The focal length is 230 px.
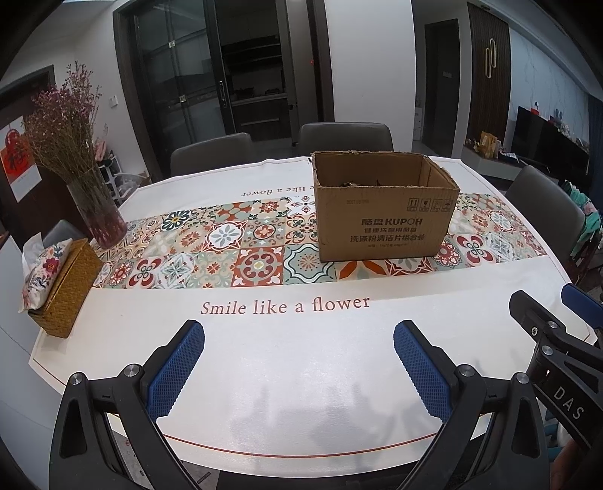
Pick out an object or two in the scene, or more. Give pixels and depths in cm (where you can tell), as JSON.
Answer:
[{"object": "patterned tile runner", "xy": [241, 249], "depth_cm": 47.1}, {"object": "woven tissue box", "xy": [68, 287]}, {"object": "white tablecloth", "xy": [302, 362], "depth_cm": 29.3}]

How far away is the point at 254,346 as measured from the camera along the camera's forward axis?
1.039ft

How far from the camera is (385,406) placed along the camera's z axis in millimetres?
233

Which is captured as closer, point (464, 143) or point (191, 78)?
point (191, 78)

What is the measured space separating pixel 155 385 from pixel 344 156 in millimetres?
449

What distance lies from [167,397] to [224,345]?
0.273 metres

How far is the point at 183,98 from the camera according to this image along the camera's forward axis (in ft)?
4.333

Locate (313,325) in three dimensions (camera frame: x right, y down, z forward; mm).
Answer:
(21, 102, 333)

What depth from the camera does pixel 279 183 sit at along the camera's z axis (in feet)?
2.201

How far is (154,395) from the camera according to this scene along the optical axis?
0.058 m

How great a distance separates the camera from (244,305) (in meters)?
0.370

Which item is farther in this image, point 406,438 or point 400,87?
point 400,87

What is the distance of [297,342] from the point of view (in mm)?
315

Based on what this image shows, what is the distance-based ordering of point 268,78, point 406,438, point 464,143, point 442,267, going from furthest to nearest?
point 268,78 → point 464,143 → point 442,267 → point 406,438

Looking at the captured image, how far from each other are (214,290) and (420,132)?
13.537 ft

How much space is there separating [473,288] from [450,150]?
124.18 inches

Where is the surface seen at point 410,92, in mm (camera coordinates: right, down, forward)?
(785, -1156, 1185)

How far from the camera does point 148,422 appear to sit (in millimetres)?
43
